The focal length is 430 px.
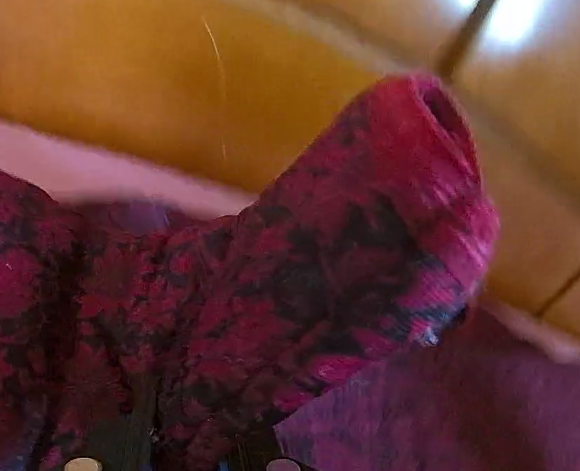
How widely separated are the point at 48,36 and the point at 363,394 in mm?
339

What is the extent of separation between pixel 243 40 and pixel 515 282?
46.6 cm

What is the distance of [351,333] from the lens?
66 millimetres

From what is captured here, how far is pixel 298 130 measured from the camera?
0.381 meters

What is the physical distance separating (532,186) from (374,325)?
457 millimetres

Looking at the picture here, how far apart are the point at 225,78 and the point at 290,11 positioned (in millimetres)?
79

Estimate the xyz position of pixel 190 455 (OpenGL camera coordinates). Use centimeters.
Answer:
(-1.9, -4.6, -8.1)

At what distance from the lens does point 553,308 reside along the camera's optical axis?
0.595 meters

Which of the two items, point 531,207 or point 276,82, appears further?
point 531,207

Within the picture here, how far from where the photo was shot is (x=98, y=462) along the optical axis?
0.217 feet

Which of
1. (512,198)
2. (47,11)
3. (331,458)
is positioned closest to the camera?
(331,458)

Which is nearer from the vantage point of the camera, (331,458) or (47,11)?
(331,458)

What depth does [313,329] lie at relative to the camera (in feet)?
0.229

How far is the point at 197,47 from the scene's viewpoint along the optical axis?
31.8cm

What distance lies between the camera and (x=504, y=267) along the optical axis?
52.2cm

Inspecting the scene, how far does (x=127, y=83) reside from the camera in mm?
332

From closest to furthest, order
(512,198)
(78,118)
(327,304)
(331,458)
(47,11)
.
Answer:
(327,304)
(331,458)
(47,11)
(78,118)
(512,198)

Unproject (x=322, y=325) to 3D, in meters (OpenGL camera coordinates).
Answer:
(0.005, -0.014, -0.069)

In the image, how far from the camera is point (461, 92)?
357mm

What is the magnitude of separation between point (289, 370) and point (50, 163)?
27.4 centimetres

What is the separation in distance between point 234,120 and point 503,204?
30.5cm

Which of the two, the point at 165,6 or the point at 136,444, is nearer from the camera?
the point at 136,444

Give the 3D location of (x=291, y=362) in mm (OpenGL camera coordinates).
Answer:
(1, -21, -71)
